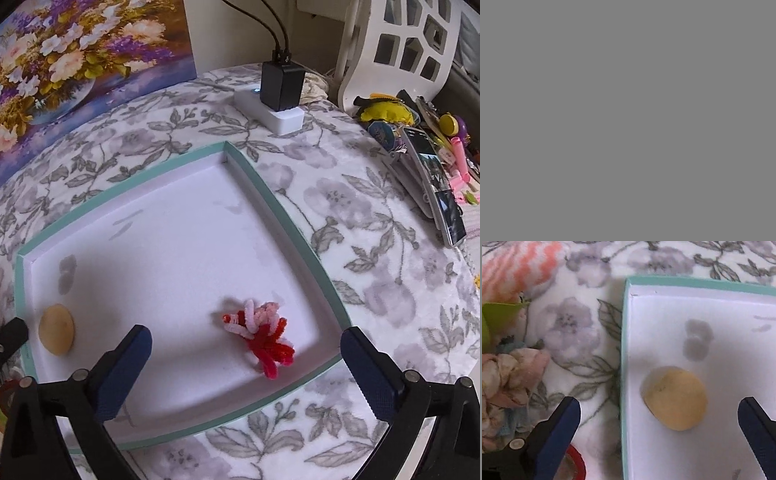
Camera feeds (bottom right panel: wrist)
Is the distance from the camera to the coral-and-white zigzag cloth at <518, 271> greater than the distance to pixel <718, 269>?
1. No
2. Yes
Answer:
1
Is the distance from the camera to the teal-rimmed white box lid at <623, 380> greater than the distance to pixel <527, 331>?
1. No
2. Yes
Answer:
1
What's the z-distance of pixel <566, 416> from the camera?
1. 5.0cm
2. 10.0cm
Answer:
2
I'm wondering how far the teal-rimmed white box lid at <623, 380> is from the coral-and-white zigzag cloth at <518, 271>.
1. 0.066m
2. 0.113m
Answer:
2
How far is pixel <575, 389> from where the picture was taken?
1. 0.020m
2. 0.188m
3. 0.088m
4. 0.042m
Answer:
2
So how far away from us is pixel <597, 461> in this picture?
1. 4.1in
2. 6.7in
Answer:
2
